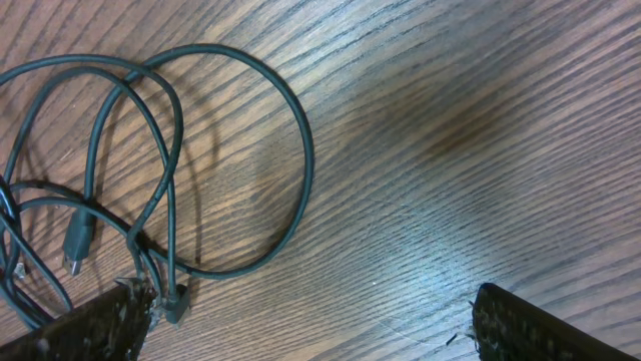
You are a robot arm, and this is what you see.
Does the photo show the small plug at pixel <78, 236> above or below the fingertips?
Above

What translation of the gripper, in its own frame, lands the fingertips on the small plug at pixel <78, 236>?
Left: 5.5 inches; down: 1.4 inches; forward: 3.3 inches

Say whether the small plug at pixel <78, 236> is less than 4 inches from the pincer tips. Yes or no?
No

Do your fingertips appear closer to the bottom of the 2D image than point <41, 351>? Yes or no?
No

